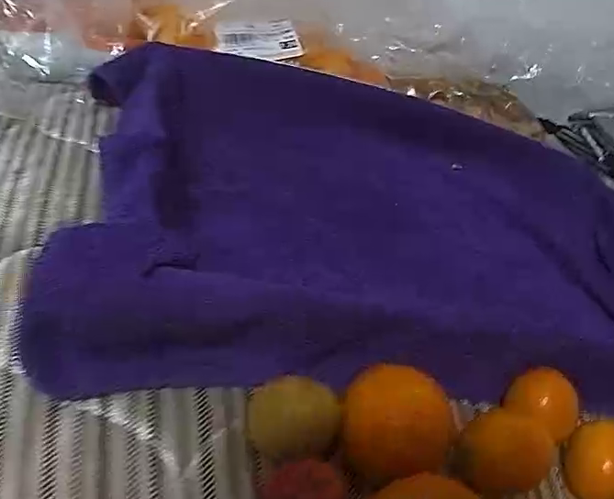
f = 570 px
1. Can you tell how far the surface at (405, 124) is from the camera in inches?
14.0
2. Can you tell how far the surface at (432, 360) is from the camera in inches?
7.4
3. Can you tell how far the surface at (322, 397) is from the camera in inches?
6.2
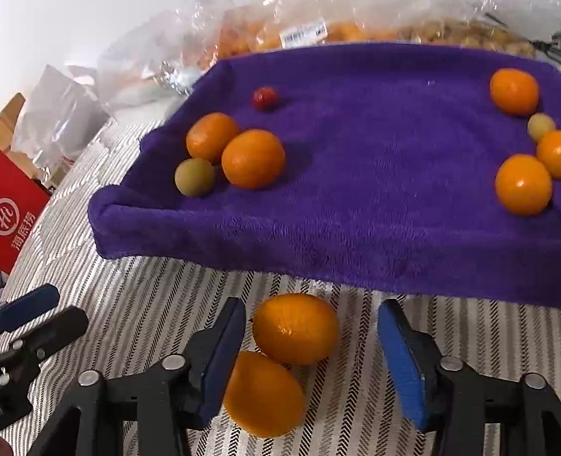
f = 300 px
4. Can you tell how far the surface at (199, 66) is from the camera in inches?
12.0
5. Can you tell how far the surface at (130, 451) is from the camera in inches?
4.5
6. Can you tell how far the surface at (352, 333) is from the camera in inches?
5.0
